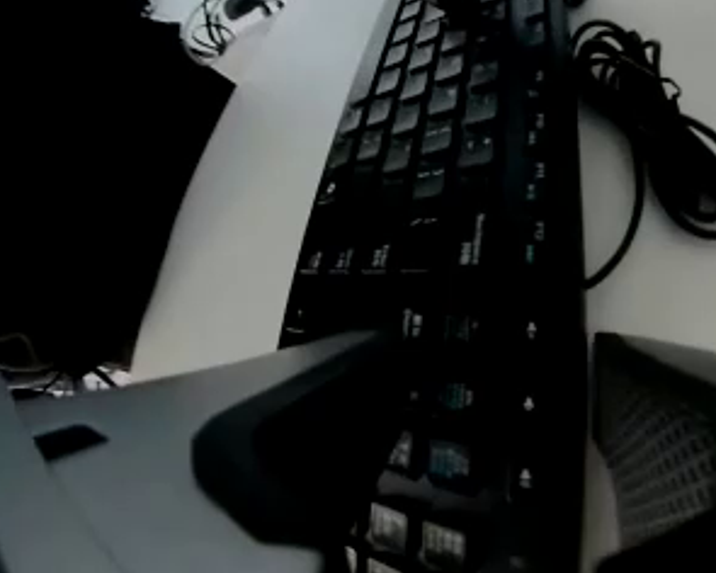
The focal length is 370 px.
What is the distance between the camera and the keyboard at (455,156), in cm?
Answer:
About 9.8 cm from the camera.
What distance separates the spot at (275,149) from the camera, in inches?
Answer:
About 10.1 in.
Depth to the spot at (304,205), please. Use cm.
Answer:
It's 21.3 cm away.
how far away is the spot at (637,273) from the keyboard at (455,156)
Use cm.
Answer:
Close to 6.9 cm.
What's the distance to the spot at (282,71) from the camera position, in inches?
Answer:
Around 11.8 in.
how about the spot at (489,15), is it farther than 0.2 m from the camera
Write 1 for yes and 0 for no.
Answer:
0
